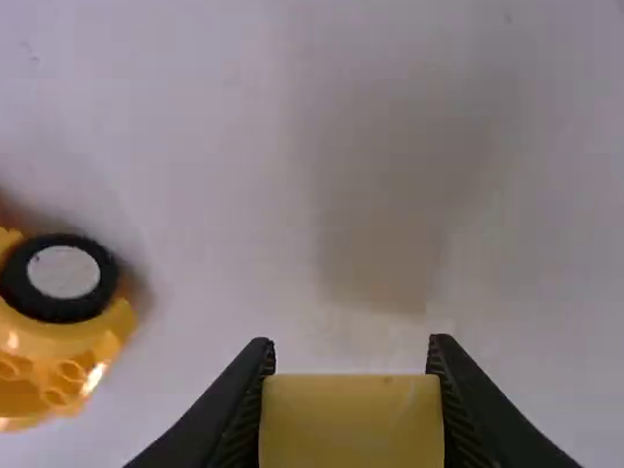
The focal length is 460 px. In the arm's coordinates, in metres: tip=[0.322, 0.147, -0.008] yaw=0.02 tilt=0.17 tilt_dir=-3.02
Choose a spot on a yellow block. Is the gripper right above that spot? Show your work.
Yellow block: at (352, 421)
Spot straight below the gripper: (356, 361)
Gap right in the image ≈ 0.003 m
Gap up in the image ≈ 0.006 m, ignoring height (the point only appears below the landing spot because of the viewpoint)
Image right, in the arm's axes = (cos(yaw), sin(yaw)) = (cos(0.02), sin(0.02)) = (1.000, 0.020)
Image up, in the arm's axes = (-sin(yaw), cos(yaw)) = (-0.020, 1.000)
Move = gap right × image right + gap up × image up = 0.003 × (1.000, 0.020) + 0.006 × (-0.020, 1.000) = (0.003, 0.006) m
New position = tip + move = (0.322, 0.147) + (0.003, 0.006) = (0.325, 0.153) m
Distance to move = √(0.003² + 0.006²) = 0.007 m
Lined up (within 0.02 m)? 0.007 < 0.02, so yes
